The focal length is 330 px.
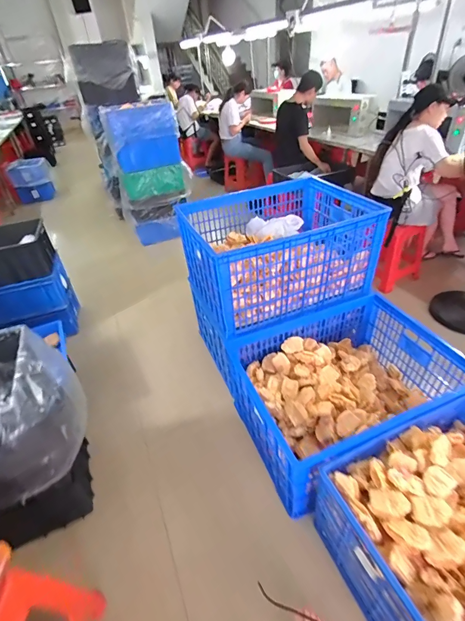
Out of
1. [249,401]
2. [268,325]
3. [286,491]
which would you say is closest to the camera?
[286,491]

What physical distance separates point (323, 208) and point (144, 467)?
1.574 m

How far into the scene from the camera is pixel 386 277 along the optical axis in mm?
2329

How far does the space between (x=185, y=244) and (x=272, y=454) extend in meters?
1.022

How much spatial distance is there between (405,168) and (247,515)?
2071mm

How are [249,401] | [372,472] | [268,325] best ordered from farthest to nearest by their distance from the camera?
1. [268,325]
2. [249,401]
3. [372,472]

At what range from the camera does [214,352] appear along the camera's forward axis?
1769mm

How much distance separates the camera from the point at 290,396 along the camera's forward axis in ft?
4.404

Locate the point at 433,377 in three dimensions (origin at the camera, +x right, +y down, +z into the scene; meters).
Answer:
(0.881, 0.293, 1.431)

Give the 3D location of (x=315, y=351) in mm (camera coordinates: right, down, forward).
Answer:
(372, 183, 1467)

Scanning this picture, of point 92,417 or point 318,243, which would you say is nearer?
point 318,243

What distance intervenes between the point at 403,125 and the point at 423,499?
2.101m

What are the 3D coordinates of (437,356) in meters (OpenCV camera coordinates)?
(0.868, 0.194, 1.383)

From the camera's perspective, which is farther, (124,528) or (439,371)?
(439,371)

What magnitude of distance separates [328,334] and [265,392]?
54.5 cm

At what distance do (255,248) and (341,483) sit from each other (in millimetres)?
837

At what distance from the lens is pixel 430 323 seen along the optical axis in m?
2.123

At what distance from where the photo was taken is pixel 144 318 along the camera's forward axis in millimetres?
2272

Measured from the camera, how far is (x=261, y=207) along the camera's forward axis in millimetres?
1895

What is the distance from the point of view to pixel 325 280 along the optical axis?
4.971 ft

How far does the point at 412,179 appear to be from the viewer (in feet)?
6.651

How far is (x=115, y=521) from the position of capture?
119.9 centimetres

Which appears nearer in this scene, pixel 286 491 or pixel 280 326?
pixel 286 491
